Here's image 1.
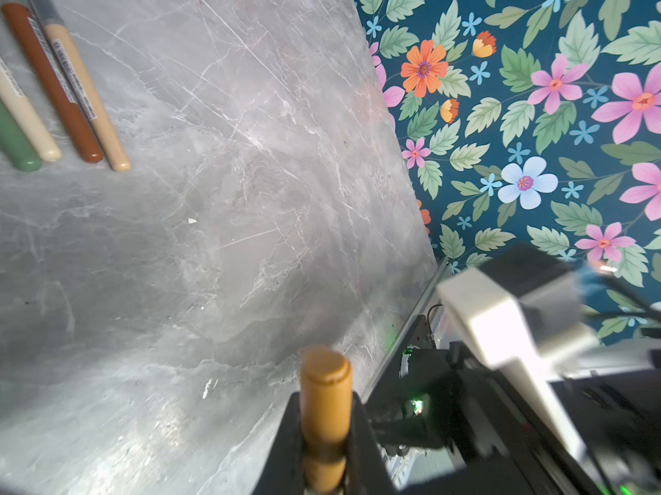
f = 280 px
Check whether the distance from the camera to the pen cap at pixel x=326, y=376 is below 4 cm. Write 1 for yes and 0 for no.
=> 0
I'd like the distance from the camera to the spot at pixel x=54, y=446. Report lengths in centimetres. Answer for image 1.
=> roughly 13.3 cm
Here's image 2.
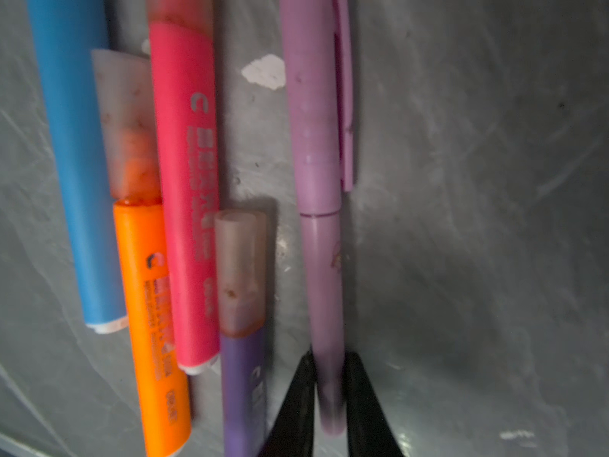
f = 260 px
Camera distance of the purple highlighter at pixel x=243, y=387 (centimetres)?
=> roughly 9.1 cm
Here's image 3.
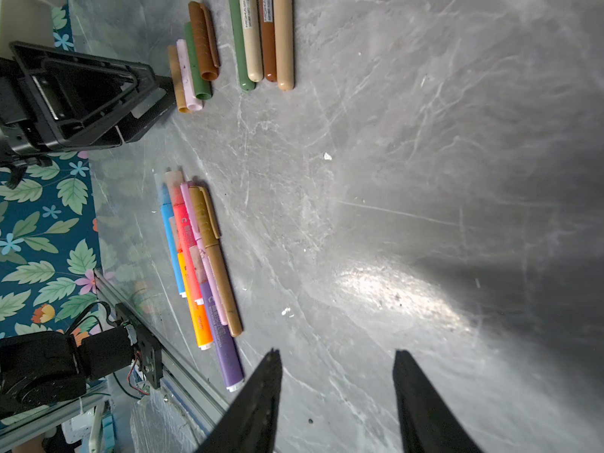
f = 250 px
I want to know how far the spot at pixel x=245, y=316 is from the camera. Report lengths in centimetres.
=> roughly 24.0 cm
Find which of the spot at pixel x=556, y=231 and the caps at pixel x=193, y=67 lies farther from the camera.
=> the caps at pixel x=193, y=67
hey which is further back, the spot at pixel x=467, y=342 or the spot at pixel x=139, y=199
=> the spot at pixel x=139, y=199
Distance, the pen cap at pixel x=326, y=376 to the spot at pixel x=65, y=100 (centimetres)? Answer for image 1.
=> roughly 20.4 cm
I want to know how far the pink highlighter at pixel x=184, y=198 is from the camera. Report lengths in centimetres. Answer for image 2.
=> roughly 7.4 cm
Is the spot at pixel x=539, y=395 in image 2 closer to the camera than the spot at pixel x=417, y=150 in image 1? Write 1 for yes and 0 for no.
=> 1
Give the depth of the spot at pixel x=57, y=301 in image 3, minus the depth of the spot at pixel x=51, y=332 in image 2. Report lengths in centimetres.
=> 55.5 cm
